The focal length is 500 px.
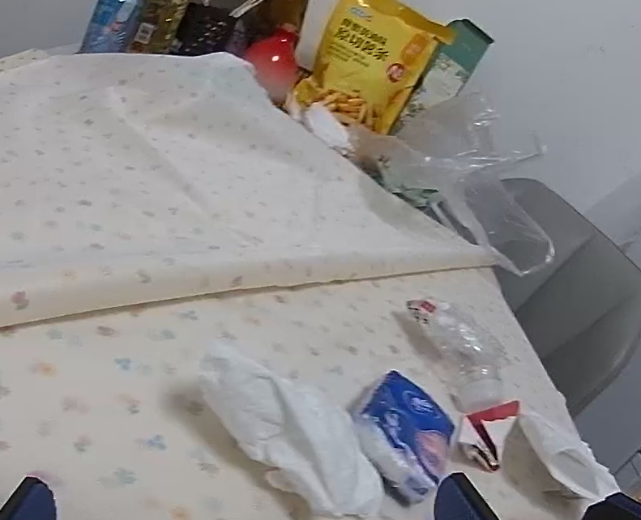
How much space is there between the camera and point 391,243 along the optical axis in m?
0.504

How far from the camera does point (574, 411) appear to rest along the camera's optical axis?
2.325 ft

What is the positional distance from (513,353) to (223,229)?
31.8 centimetres

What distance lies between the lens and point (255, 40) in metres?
0.868

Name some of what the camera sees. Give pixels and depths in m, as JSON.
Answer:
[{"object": "yellow snack bag", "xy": [368, 52], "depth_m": 0.825}, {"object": "blue tissue pack", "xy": [404, 432], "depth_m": 0.230}, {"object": "crumpled white tissue", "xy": [291, 428], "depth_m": 0.173}, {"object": "white face mask", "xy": [558, 449], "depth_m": 0.264}, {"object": "red-edged wrapper", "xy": [485, 432], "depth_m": 0.304}, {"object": "blue can", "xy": [108, 15], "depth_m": 0.586}]

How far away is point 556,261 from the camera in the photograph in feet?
2.950

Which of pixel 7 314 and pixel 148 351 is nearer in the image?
pixel 7 314

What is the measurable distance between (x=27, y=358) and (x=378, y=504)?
16.4 centimetres

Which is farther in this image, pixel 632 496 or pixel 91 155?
pixel 632 496

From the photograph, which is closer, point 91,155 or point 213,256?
point 213,256

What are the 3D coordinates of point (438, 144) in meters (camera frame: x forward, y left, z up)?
(0.569, -0.140, 0.138)

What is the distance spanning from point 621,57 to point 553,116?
282 millimetres

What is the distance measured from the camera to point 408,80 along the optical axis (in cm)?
85.8

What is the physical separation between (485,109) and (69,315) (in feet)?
1.650

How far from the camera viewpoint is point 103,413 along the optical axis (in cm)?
17.6

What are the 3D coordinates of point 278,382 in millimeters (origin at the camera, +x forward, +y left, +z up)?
(173, 15, -44)

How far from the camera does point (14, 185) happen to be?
0.268 meters

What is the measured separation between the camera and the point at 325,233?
1.488 ft
